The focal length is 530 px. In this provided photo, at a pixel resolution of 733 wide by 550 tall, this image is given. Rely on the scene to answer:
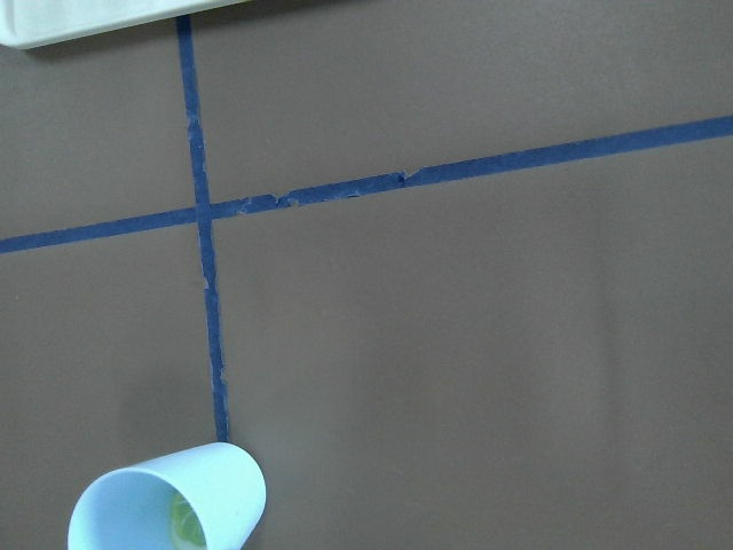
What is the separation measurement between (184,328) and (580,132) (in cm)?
25.8

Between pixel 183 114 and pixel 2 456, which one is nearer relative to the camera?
pixel 183 114

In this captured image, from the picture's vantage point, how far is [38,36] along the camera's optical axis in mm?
360

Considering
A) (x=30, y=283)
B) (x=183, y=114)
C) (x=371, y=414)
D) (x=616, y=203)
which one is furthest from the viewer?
(x=30, y=283)

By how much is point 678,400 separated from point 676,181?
0.364ft

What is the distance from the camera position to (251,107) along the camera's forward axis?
32.8 cm

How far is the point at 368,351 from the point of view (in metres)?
0.305

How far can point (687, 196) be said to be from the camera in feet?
0.880

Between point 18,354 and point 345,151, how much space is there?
26.6 cm

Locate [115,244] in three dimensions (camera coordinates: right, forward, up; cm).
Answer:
(-16.6, 34.9, 1.9)

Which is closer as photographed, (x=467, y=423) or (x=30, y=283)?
(x=467, y=423)

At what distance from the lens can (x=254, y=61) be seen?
32.8 centimetres

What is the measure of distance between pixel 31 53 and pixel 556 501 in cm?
44.3

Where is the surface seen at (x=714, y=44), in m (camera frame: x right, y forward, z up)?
(0.176, 0.267, 0.116)

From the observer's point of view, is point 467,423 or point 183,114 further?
point 183,114

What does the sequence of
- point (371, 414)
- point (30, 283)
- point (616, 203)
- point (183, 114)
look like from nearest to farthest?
1. point (616, 203)
2. point (371, 414)
3. point (183, 114)
4. point (30, 283)

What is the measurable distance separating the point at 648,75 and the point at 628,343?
0.139m

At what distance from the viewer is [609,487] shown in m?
0.272

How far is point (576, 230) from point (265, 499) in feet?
0.768

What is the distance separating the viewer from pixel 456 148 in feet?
0.974

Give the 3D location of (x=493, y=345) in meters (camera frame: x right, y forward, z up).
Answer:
(0.068, 0.288, -0.039)

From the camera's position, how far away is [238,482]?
11.26 inches

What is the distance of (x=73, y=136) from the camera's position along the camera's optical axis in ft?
1.177
